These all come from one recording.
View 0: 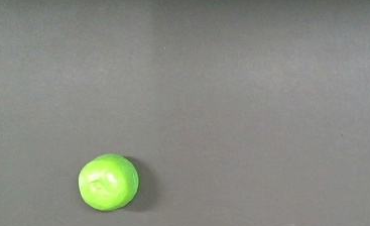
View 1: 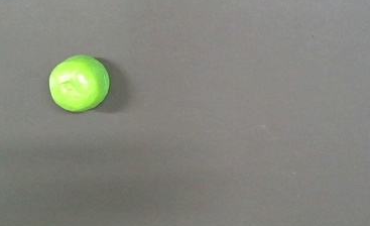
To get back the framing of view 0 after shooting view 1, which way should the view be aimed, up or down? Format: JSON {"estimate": "up"}
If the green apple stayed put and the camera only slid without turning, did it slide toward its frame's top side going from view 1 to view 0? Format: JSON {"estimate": "yes"}
